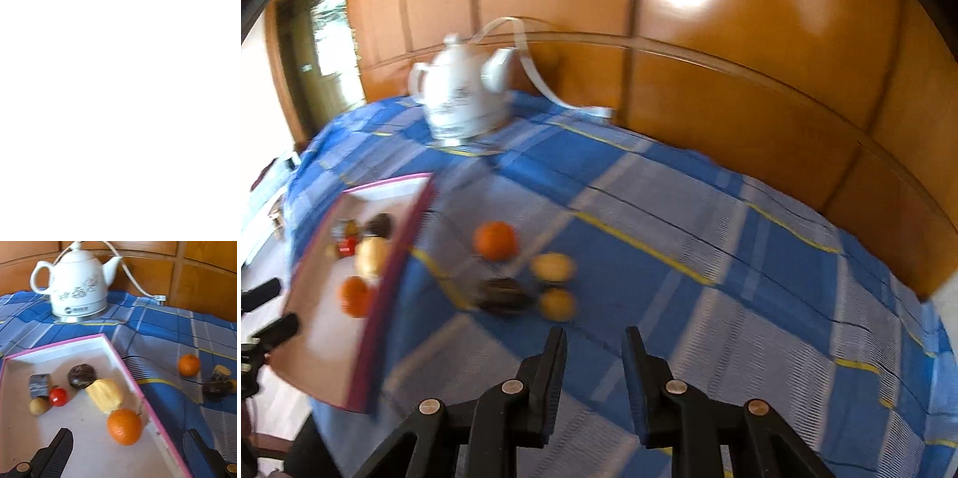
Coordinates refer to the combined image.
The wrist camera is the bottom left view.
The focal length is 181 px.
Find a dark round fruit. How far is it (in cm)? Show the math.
Pixel: (82, 376)
Endpoints: (68, 381), (95, 371)
Span in pixels = sqrt((95 - 68)^2 + (381 - 371)^2) = 29 px
True span: about 4.1 cm
Depth = focal length * true span / span in pixels = 181 * 4.1 / 29 = 25.6 cm
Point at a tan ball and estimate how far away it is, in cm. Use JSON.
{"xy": [38, 405], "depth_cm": 21.2}
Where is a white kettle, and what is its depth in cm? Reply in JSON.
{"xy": [77, 289], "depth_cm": 35.8}
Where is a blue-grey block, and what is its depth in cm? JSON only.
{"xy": [39, 385], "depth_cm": 22.0}
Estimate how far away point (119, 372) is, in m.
0.270
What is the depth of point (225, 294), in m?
0.469
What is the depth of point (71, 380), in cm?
24.6
